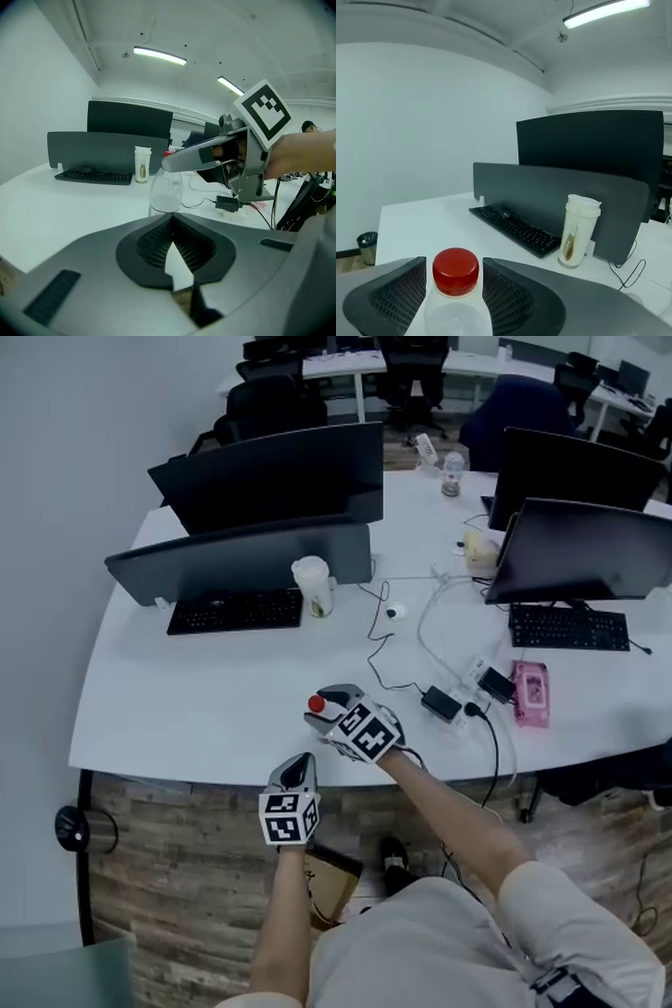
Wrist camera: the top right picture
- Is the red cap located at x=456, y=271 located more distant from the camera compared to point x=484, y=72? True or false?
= False
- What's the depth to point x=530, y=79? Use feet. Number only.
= 9.2
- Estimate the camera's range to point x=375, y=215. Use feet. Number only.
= 3.3
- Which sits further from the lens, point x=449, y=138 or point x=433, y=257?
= point x=449, y=138
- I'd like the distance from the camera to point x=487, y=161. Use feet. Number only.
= 6.6
